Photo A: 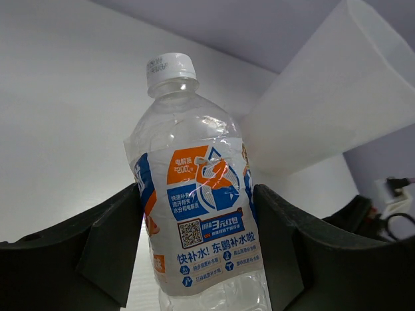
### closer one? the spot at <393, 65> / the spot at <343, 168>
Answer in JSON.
{"estimate": "spot at <393, 65>"}

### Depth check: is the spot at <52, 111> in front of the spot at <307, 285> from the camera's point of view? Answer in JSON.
{"estimate": false}

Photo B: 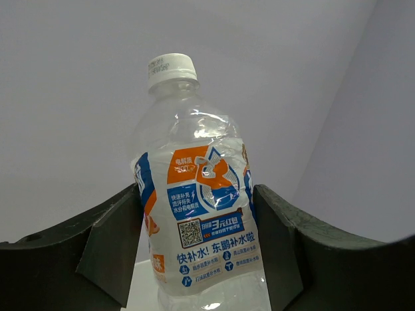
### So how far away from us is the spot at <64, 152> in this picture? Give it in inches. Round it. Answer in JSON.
{"estimate_in": 15}

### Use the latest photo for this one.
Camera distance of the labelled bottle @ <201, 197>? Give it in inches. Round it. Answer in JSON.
{"estimate_in": 5}

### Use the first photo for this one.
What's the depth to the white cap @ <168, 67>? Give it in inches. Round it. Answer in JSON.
{"estimate_in": 6}

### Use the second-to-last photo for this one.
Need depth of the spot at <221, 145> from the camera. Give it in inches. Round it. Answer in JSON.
{"estimate_in": 5}

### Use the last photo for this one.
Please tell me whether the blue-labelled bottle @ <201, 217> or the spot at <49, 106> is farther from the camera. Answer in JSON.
{"estimate": "spot at <49, 106>"}

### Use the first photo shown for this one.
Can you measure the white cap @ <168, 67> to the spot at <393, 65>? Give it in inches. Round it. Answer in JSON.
{"estimate_in": 19}

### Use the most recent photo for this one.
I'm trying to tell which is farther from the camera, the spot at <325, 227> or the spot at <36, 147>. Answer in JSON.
{"estimate": "spot at <36, 147>"}

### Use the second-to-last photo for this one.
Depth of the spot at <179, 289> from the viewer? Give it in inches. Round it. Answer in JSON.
{"estimate_in": 5}

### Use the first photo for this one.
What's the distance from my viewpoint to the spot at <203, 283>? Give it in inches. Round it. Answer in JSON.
{"estimate_in": 5}

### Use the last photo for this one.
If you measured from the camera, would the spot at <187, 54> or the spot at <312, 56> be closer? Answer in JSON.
{"estimate": "spot at <187, 54>"}

